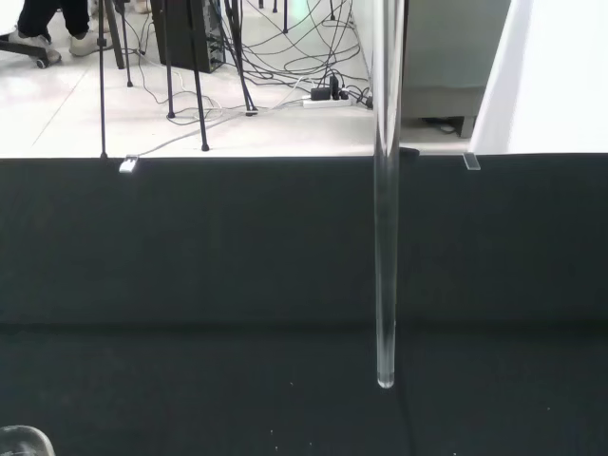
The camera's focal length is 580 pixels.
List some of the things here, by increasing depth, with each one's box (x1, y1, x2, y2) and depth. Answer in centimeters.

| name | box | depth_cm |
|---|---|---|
| black tripod | [209, 0, 257, 116] | 258.1 |
| white power strip | [303, 98, 352, 109] | 258.6 |
| black computer tower | [151, 0, 225, 73] | 289.2 |
| office chair | [0, 30, 51, 69] | 301.3 |

